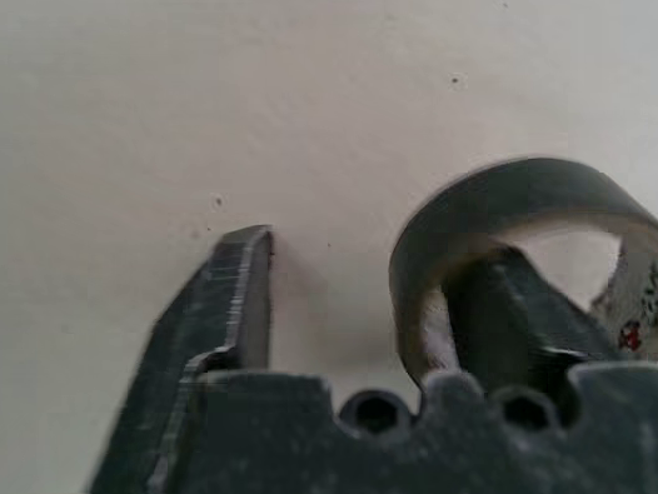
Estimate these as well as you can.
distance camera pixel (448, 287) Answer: 0.096 m.
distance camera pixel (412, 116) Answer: 0.111 m.
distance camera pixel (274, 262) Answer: 0.107 m.
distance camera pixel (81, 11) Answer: 0.101 m.
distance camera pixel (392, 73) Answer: 0.111 m.
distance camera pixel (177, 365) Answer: 0.063 m.
